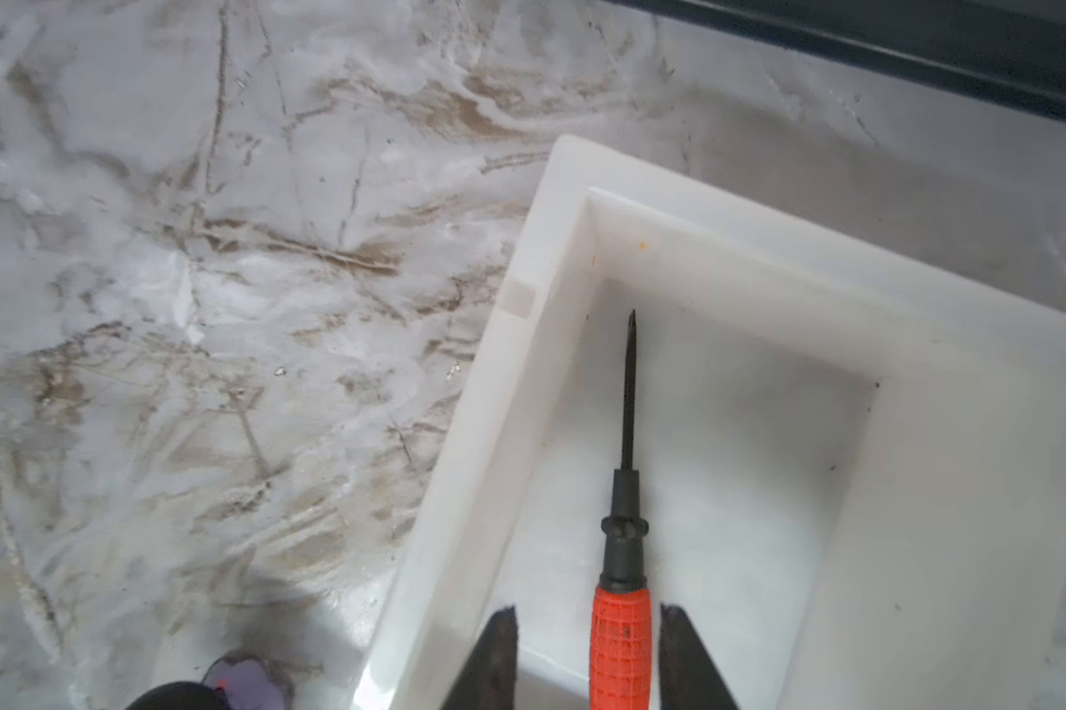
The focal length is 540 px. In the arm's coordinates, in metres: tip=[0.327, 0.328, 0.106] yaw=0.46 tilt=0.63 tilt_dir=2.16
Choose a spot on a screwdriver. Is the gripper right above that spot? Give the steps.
Screwdriver: pixel (624, 604)
Spot straight below the gripper: (614, 547)
Gap right in the picture ≈ 0.003 m
Gap up in the picture ≈ -0.014 m
Picture right, in the arm's axes = (cos(yaw), sin(yaw)) = (cos(0.46), sin(0.46)) = (0.896, 0.444)
Picture up, in the arm's axes = (-sin(yaw), cos(yaw)) = (-0.444, 0.896)
Move = gap right × picture right + gap up × picture up = 0.003 × (0.896, 0.444) + (-0.014) × (-0.444, 0.896) = (0.009, -0.011) m
Target = tip + move = (0.327, 0.328) + (0.009, -0.011) = (0.336, 0.317) m
Length of the move = √(0.009² + (-0.011)²) = 0.014 m
Lined up (within 0.02 m)? 0.014 < 0.02, so yes
